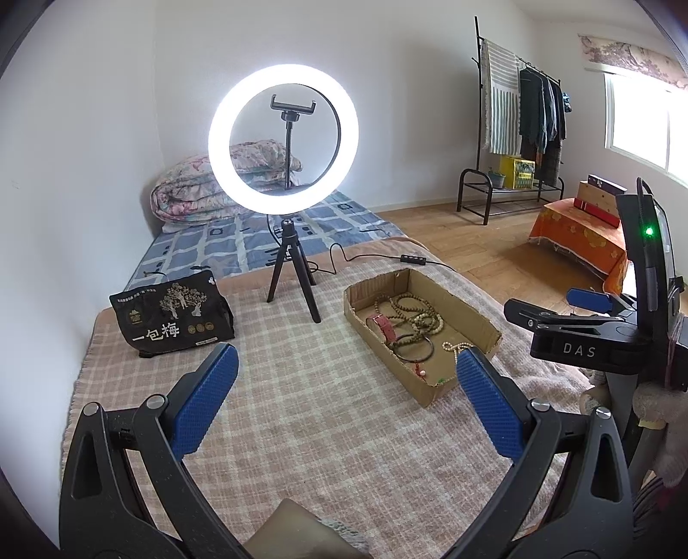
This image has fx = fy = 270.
The point at (394,190) lies at roughly 1.99 m from the camera.
Seen from the camera, the point at (273,203) lies at a depth of 0.42 m.
The distance from the camera to the point at (427,133) is 1.83 m.
From the lens, the point at (533,387) is about 0.32 m away.
The depth of the point at (443,203) is 2.21 m.
The point at (533,387) and the point at (273,203) sit about 0.54 m from each other.
